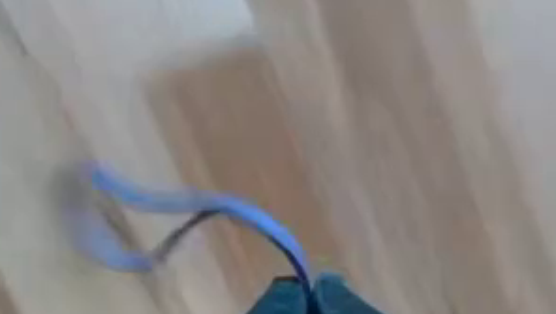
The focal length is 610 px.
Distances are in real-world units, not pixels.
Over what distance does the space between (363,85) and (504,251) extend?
5.8 cm

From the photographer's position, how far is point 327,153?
15.7 cm

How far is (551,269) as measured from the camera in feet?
0.540

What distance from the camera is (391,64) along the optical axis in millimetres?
156

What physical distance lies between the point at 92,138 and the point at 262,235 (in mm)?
50

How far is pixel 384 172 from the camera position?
0.159 meters

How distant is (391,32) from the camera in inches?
6.09

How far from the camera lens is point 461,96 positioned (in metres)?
0.158

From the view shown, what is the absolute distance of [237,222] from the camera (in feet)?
0.517

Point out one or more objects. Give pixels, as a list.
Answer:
- thin dark rubber band [293,256]

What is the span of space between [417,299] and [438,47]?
0.066m

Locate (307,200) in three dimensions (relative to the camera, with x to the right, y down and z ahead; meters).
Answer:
(0.007, 0.011, 0.158)

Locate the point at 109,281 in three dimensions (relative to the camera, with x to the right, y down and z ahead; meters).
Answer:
(-0.044, 0.033, 0.157)

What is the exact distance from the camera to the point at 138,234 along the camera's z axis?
156 mm

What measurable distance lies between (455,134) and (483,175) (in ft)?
0.044
